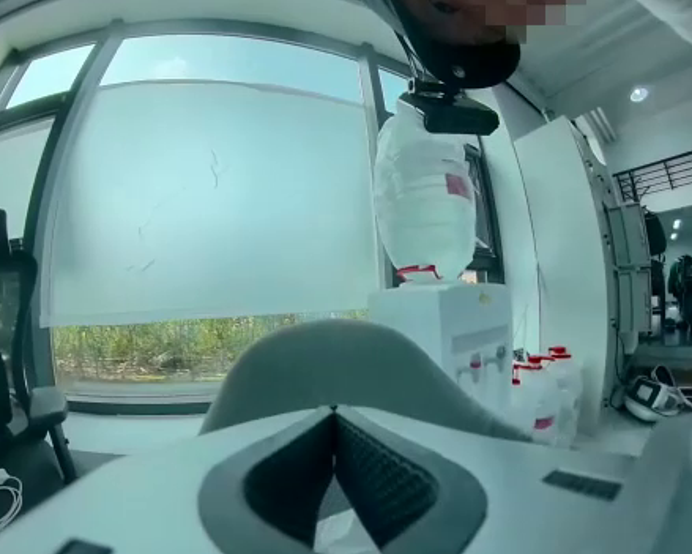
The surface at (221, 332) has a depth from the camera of 90.3 centimeters.
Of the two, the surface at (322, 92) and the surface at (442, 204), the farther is the surface at (322, 92).
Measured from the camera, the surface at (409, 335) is 52.1 centimeters away.
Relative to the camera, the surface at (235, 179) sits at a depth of 96.5 centimeters.
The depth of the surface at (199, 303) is 85.5 centimeters.
